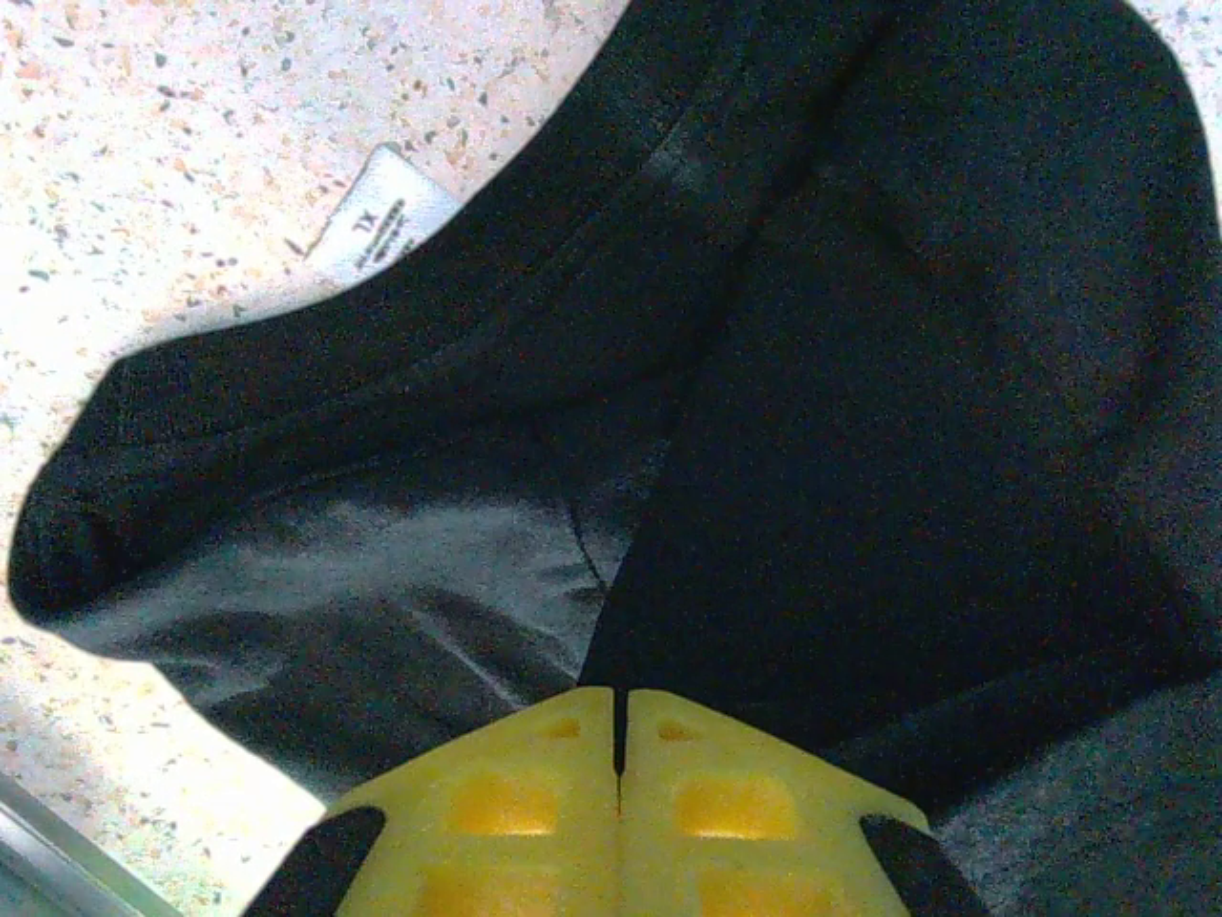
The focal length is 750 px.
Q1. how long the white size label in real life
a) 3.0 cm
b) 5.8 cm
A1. a

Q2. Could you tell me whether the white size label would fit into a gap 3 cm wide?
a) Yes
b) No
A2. a

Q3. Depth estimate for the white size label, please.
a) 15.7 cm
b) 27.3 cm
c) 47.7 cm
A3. a

